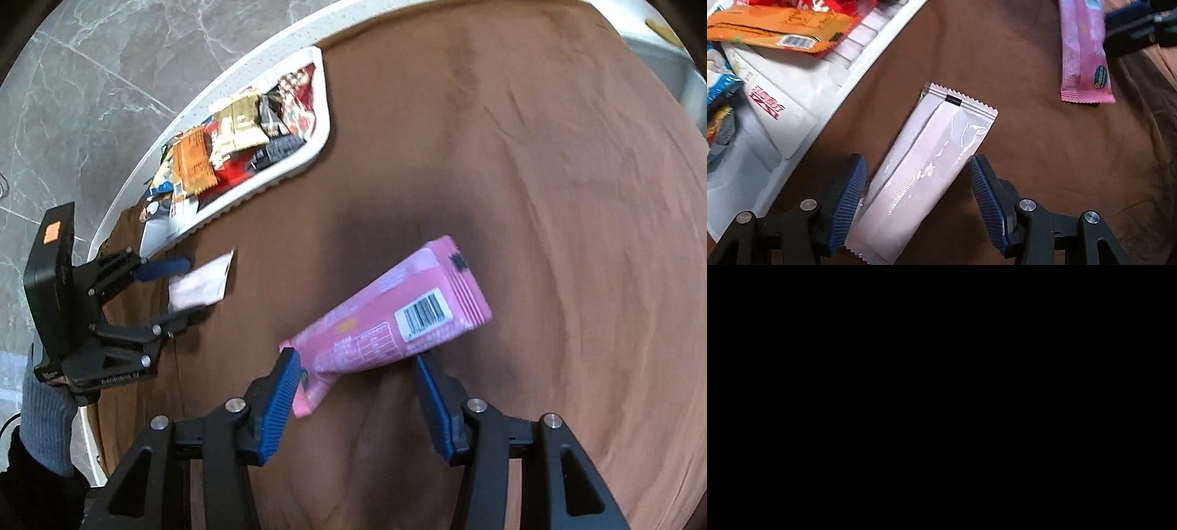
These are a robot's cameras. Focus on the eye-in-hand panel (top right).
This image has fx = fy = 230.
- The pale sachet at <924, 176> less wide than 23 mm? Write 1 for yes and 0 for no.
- 0
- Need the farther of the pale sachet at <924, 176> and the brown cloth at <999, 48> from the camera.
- The brown cloth.
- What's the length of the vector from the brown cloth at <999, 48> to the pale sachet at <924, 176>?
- ~99 mm.
